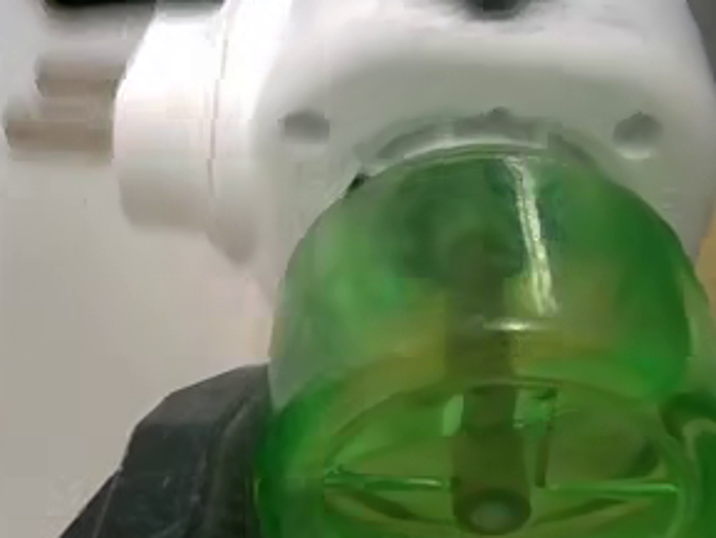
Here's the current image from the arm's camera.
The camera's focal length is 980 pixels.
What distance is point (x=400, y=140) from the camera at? 10.5 cm.
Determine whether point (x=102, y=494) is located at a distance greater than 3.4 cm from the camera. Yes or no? Yes.
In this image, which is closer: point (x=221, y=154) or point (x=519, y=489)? Point (x=519, y=489).
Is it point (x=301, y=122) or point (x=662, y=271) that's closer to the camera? Point (x=662, y=271).
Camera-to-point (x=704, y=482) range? 7.9 cm.
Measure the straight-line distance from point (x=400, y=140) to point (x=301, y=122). 1.2 cm.
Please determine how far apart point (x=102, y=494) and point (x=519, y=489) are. 3.4 cm.
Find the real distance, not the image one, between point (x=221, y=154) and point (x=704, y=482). 6.8 cm.
